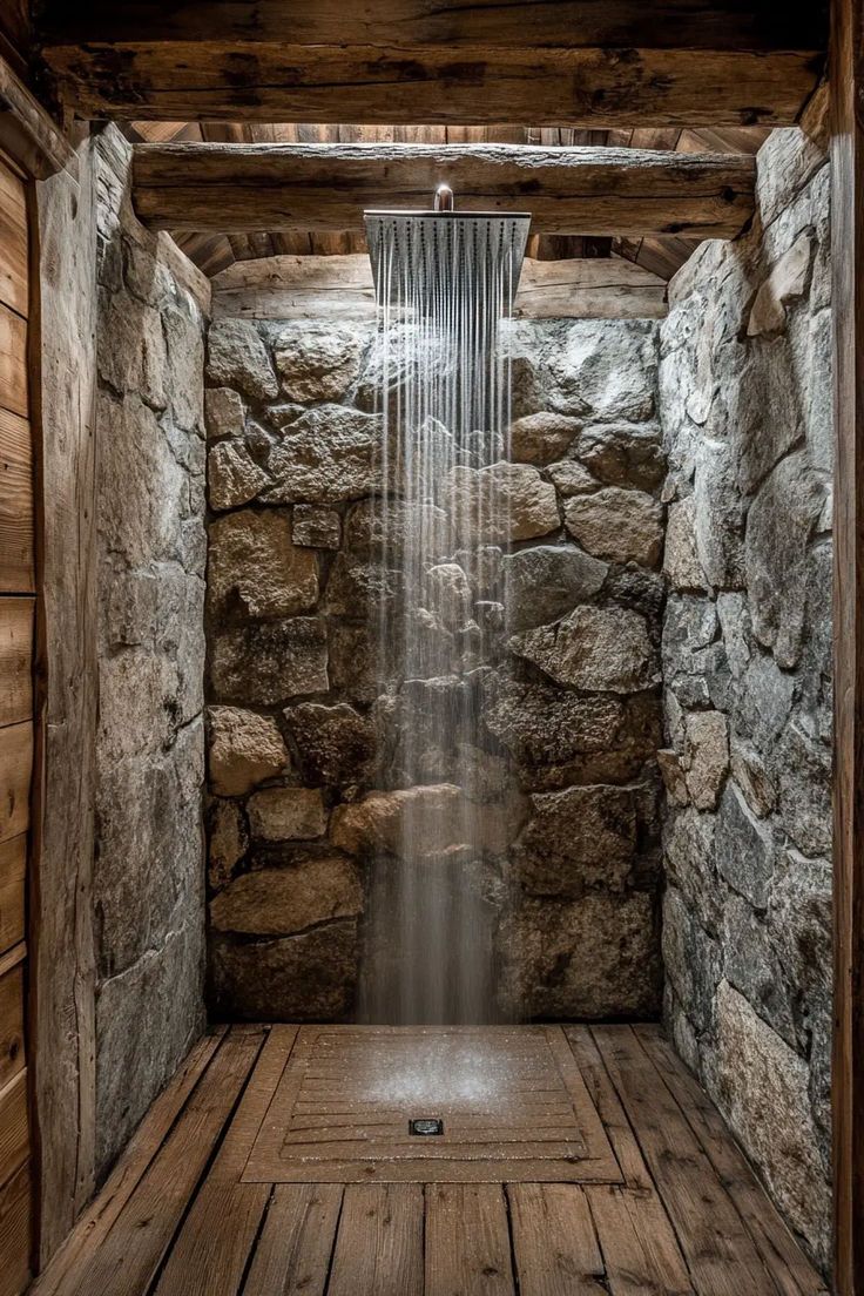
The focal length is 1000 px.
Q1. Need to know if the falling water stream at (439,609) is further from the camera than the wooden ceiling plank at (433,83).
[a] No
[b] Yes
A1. b

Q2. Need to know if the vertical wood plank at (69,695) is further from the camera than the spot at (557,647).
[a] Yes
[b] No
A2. b

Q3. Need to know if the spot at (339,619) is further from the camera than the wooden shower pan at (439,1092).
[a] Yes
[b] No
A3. a

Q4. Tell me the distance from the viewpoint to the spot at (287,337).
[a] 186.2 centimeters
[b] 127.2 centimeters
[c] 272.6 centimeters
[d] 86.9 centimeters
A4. c

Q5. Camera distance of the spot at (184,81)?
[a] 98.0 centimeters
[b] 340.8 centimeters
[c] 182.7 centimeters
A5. c

